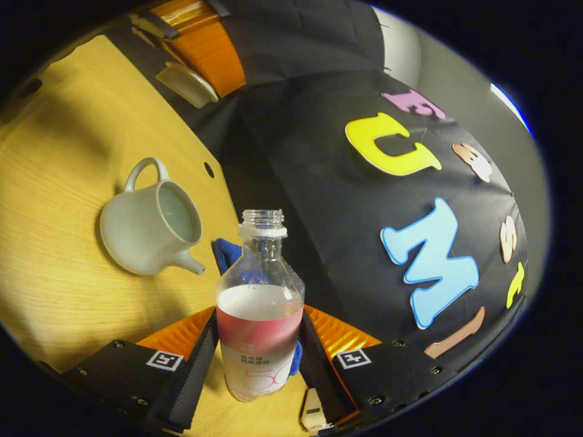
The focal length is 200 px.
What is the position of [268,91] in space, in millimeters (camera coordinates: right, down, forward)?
(-73, -646, 691)

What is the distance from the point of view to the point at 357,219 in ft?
1.563

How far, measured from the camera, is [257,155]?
0.589 metres

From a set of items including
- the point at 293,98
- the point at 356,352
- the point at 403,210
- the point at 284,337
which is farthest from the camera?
the point at 293,98

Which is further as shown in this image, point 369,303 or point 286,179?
point 286,179

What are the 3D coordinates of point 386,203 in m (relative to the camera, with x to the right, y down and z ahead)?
(0.257, -0.047, 0.476)

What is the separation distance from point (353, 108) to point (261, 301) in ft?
2.475

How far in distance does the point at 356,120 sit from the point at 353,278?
0.562 metres

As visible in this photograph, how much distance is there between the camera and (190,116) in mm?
720

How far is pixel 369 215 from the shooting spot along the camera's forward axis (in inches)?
18.68

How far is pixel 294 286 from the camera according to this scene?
111 millimetres

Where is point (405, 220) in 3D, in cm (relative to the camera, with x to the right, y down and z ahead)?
(30.5, 0.4, 45.3)

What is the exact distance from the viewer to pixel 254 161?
58.6 cm

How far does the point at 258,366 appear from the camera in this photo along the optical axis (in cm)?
9.4

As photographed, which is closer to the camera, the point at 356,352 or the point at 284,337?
the point at 356,352

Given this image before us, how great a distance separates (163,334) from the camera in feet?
0.246

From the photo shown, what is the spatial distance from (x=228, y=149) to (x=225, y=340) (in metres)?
0.678

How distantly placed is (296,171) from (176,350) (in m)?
0.538

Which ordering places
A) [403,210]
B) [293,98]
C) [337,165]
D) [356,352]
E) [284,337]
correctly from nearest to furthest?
[356,352] → [284,337] → [403,210] → [337,165] → [293,98]

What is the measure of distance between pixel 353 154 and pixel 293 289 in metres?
0.533

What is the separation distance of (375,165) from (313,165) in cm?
18.4

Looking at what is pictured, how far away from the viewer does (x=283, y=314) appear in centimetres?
9.8

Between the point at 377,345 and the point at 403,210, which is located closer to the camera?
the point at 377,345
